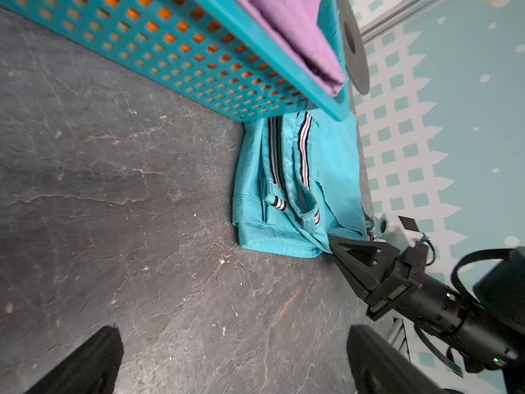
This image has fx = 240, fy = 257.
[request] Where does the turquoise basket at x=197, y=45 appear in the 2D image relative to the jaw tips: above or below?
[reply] above
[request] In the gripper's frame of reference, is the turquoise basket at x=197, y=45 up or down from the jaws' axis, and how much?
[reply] up: 10.6 cm
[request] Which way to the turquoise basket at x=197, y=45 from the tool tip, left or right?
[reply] left
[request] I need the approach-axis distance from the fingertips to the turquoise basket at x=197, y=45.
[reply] about 11.1 cm
